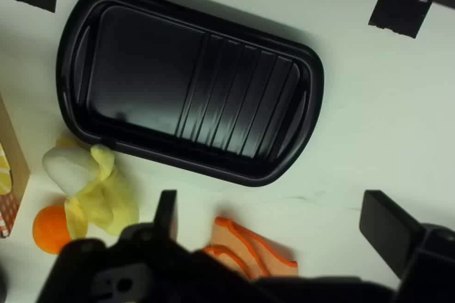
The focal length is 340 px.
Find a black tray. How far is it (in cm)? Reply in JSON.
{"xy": [144, 71], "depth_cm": 34.3}
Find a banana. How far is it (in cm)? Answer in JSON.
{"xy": [106, 203], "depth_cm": 35.0}
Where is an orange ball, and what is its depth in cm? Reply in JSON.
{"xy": [49, 230], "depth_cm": 38.4}
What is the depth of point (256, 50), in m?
0.33
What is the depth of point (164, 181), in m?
0.40
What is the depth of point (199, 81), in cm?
34.5
